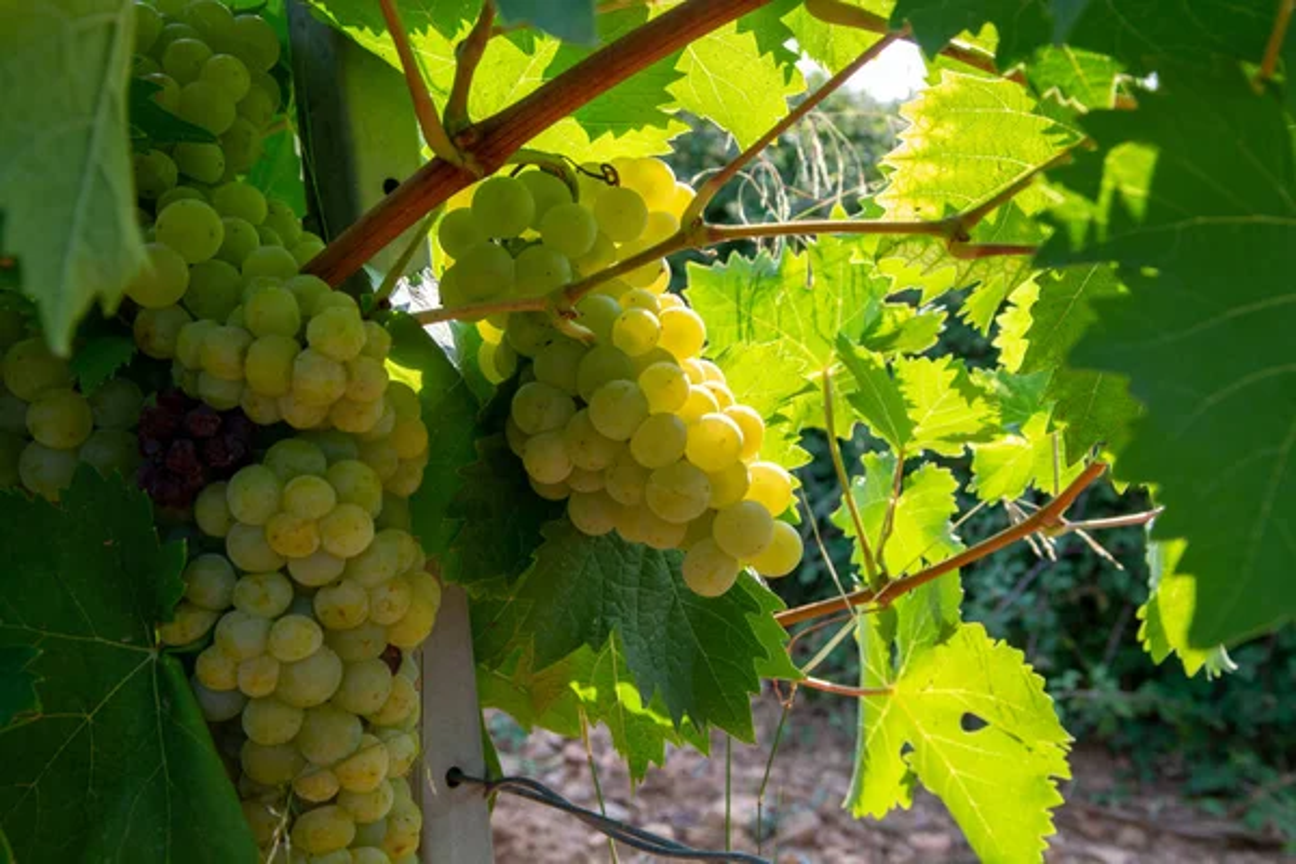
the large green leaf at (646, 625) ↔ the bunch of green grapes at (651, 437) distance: 3.2 in
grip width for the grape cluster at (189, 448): 1.4 in
